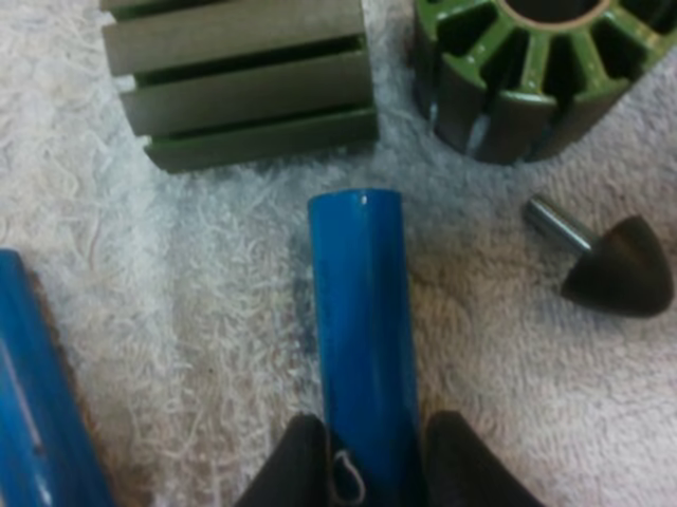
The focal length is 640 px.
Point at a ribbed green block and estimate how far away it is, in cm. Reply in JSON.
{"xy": [244, 79], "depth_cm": 10.3}
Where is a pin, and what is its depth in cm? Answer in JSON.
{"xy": [614, 265], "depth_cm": 11.4}
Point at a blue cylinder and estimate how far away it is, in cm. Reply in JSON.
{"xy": [359, 318], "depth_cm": 9.7}
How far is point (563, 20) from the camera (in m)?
0.10
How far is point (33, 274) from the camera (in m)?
0.14
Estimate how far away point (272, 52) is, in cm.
10.2
